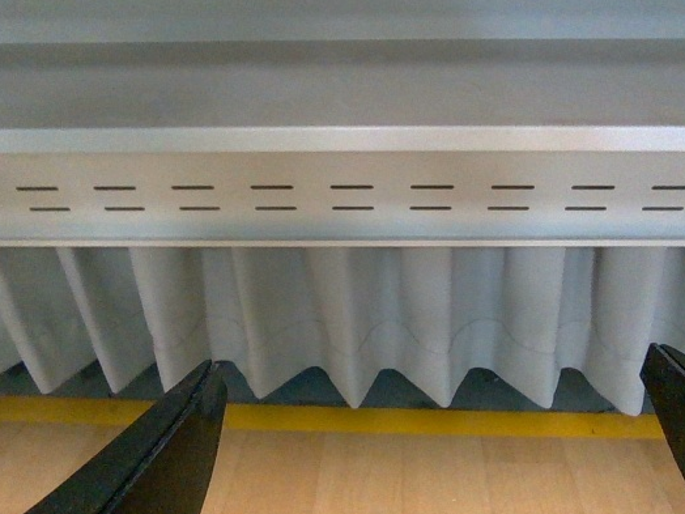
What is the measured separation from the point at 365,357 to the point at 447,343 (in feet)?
0.41

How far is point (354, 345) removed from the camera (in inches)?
29.77

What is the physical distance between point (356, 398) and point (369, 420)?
0.04 m

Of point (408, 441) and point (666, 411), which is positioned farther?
point (408, 441)

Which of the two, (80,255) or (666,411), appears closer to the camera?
(666,411)

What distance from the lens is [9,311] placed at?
78.1 cm

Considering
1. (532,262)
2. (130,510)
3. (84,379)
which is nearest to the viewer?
(130,510)

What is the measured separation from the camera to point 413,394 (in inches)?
32.22

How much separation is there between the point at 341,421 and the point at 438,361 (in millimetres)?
173

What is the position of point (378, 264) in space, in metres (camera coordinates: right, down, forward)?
(0.051, 0.011, 0.732)

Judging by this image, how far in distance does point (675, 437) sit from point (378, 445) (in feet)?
2.32

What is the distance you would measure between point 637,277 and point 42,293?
84.9cm

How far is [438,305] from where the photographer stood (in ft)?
2.37

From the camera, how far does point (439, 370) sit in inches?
30.22

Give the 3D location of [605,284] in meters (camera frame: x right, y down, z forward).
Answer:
(0.368, 0.039, 0.708)

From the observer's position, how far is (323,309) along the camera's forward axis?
2.442 ft

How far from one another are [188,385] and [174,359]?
74.5cm

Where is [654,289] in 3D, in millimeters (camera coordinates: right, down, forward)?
(419, 44, 676)

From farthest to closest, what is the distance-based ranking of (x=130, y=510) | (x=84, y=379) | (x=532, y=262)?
(x=84, y=379) > (x=532, y=262) > (x=130, y=510)

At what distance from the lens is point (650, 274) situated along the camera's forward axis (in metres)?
0.66

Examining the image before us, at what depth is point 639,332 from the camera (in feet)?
2.30

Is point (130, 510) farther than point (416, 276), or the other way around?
point (416, 276)

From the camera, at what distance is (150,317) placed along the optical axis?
756 millimetres
